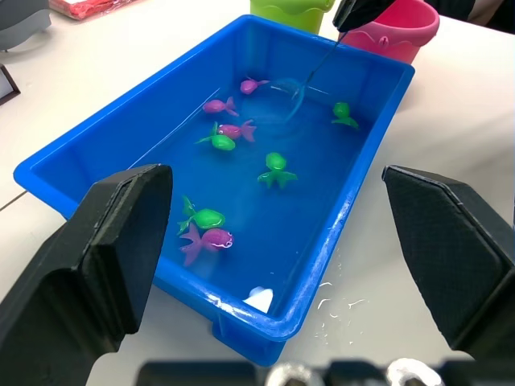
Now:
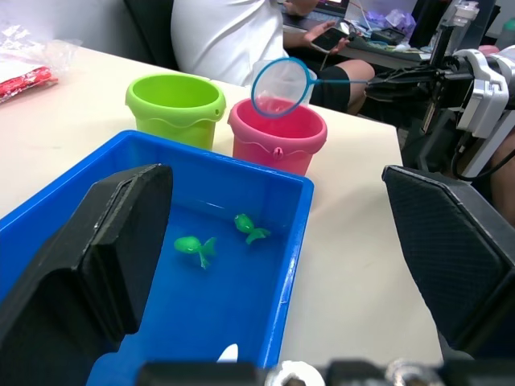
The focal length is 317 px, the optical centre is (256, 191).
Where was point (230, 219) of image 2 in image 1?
[331, 105]
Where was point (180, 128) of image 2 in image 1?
[292, 16]
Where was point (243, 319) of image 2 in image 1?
[332, 179]
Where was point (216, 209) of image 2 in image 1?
[317, 95]
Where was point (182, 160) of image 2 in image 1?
[292, 44]
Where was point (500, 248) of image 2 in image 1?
on the gripper
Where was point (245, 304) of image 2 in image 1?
[335, 169]
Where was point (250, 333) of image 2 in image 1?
[337, 189]
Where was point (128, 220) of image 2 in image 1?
on the gripper
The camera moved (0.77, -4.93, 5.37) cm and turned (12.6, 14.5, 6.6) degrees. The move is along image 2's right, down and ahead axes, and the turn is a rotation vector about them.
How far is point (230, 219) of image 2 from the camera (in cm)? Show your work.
In image 1: (331, 105)
Lens distortion: small
Corrected for the turn = (331, 105) rotated by (-12.6, -14.5, -6.6) degrees = (242, 175)
Shift in y = 175 - 219 = -44 px
Pixels from centre = 175 - 191 = -16 px
Depth = (focal length · move down - pixels from centre · move ahead) / shift = (317 · (-4.93) - (-16) · 5.37) / (-44) = (-1562.81 - (-85.92)) / (-44) = -1476.89 / (-44) = 33.6 cm
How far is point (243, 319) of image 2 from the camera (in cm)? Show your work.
In image 1: (332, 179)
Lens distortion: small
Corrected for the turn = (332, 179) rotated by (-12.6, -14.5, -6.6) degrees = (253, 245)
Shift in y = 245 - 319 = -74 px
Pixels from centre = 245 - 191 = 54 px
Depth = (focal length · move down - pixels from centre · move ahead) / shift = (317 · (-4.93) - 54 · 5.37) / (-74) = (-1562.81 - 289.98) / (-74) = -1852.79 / (-74) = 25.0 cm
